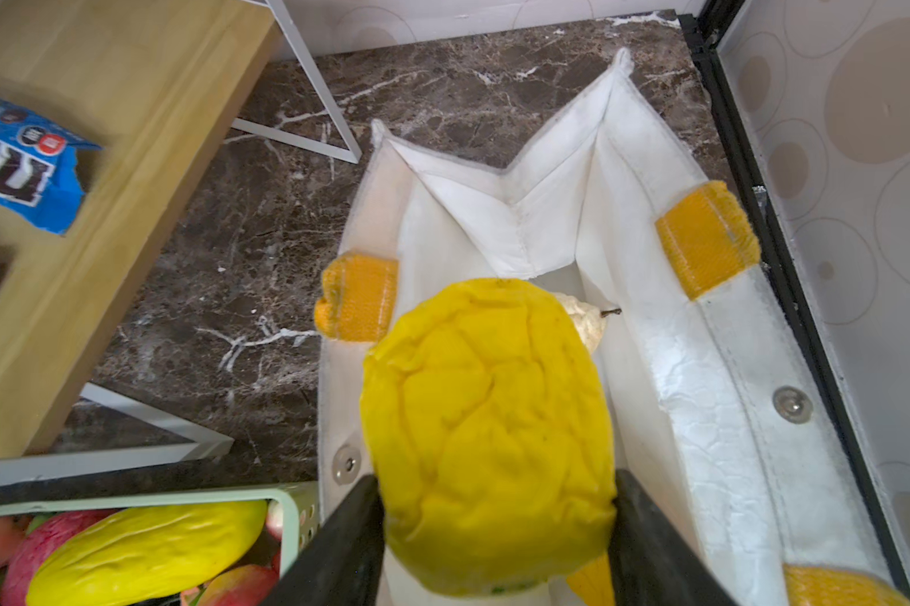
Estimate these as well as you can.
Operator: Hey, which is nearer the camera, the wrinkled yellow fruit at (x=460, y=354) or the white grocery bag?
(a) the white grocery bag (b) the wrinkled yellow fruit
Robot: (b) the wrinkled yellow fruit
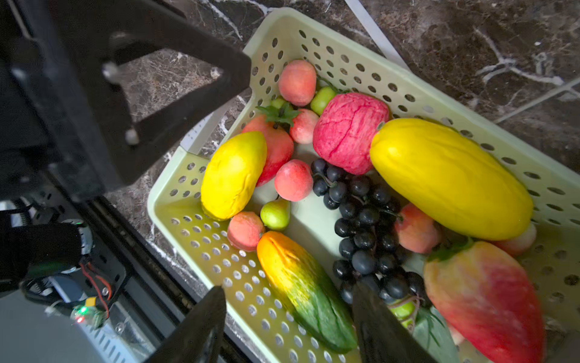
Operator: Hey, which is nearer the camera, the yellow fruit at (x=433, y=165) or the mango-coloured fruit at (x=304, y=290)?
(a) the mango-coloured fruit (b) the yellow fruit
Robot: (b) the yellow fruit
